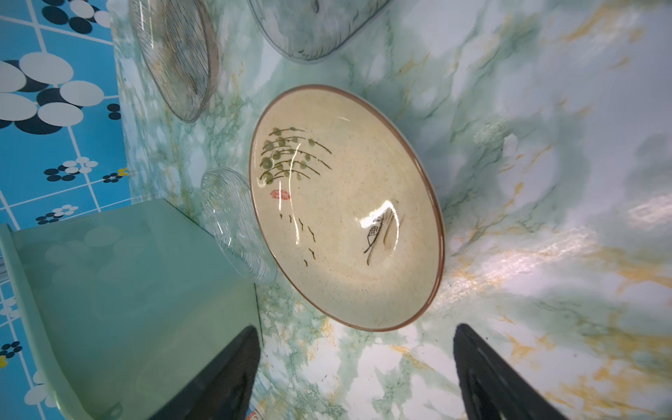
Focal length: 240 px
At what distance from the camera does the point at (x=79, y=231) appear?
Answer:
It's 32.2 cm away.
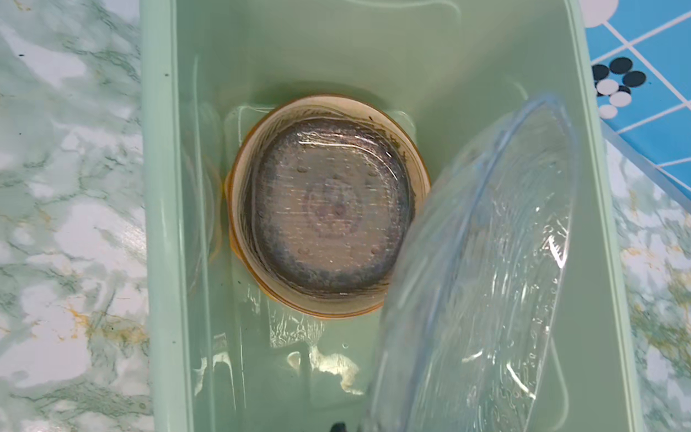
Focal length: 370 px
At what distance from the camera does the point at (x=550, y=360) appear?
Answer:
It's 25.3 cm away.
